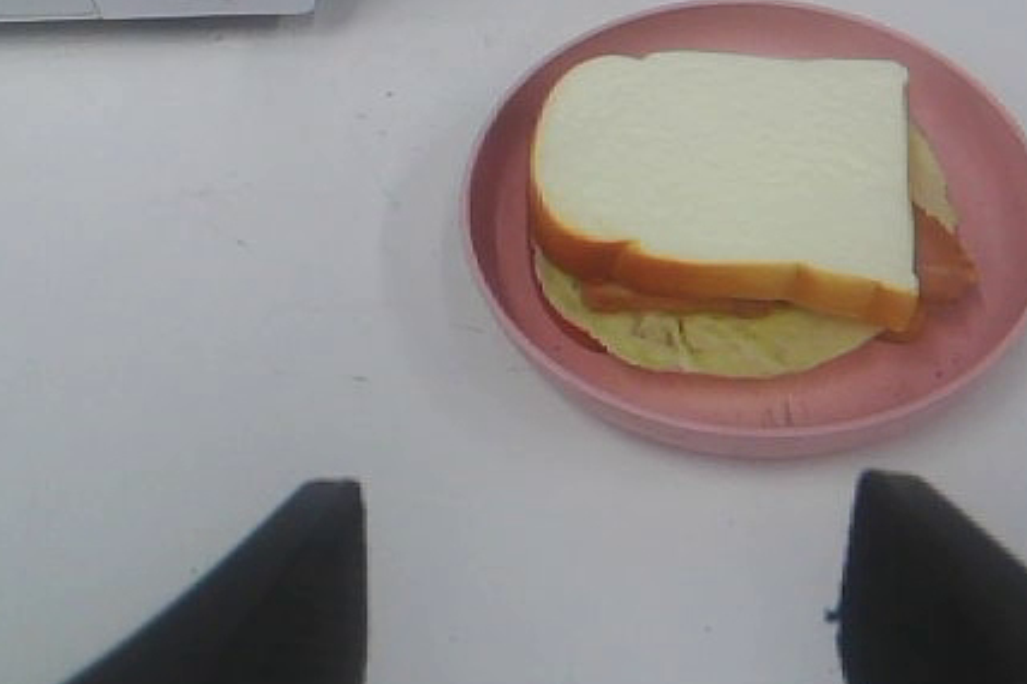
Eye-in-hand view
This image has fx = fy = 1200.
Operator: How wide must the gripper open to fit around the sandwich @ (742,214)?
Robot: About 154 millimetres across.
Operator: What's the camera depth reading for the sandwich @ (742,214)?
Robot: The sandwich @ (742,214) sits about 396 millimetres away.
